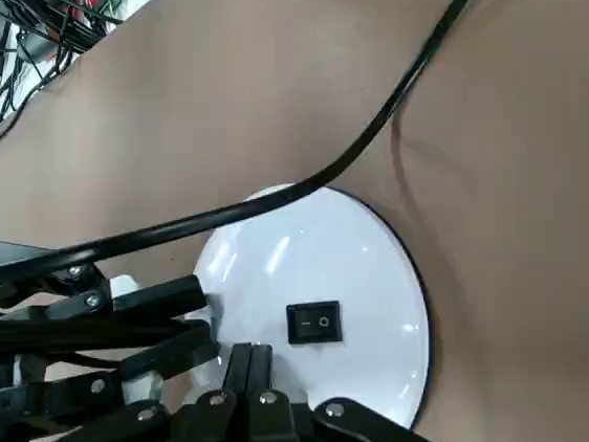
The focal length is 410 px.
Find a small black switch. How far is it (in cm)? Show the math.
Location: (315, 322)
Edges: (312, 303), (315, 343)
Span in pixels = √((315 − 312)² + (343 − 303)²) = 40 px
Physical span ≈ 1.6 cm
Distance = focal length × physical span / span in pixels = 410 × 1.6 / 40 = 16.4 cm
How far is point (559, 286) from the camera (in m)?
0.13
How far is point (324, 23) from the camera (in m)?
0.21
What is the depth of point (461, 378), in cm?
14.3
